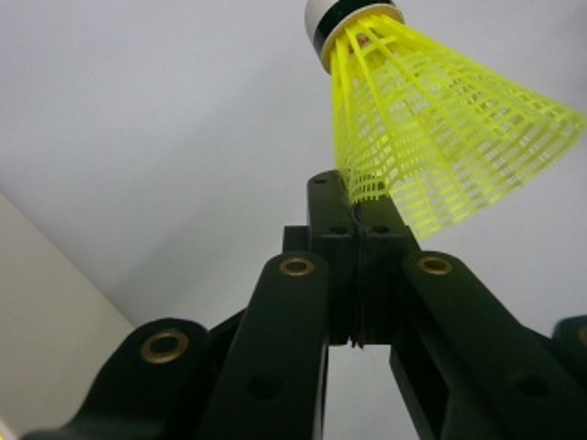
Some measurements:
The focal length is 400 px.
**Question:** When you look at this photo, can you tell me which of the two, the shuttlecock at (437, 156) or pixel (274, 182), is positioned farther away from the camera that took it? Answer in a sentence.
**Answer:** Looking at the shuttlecock at (437, 156) and pixel (274, 182), the one further back is pixel (274, 182).

**Question:** Does pixel (444, 154) appear deeper in the image than pixel (39, 74)? Return a boolean.
**Answer:** false

**Question:** am i right that pixel (305, 184) is further from camera than pixel (397, 244)
Return a boolean.
**Answer:** true

**Question:** Is pixel (542, 263) in front of pixel (367, 208), as seen from the camera? Return a boolean.
**Answer:** false

**Question:** I need the actual distance from pixel (305, 184) to pixel (39, 74), not the on-screen one. Answer in a sentence.
**Answer:** The segment joining pixel (305, 184) and pixel (39, 74) has a length of 178 mm.

**Question:** Estimate how far the shuttlecock at (437, 156) lies from pixel (274, 182) in the physical scene. Answer in a sentence.
**Answer:** Pixel (274, 182) and the shuttlecock at (437, 156) sit about 160 mm from each other.

**Question:** Work out how far pixel (397, 244) is from pixel (444, 154). Answer in a sentence.
**Answer:** The actual distance between pixel (397, 244) and pixel (444, 154) is close to 26 mm.

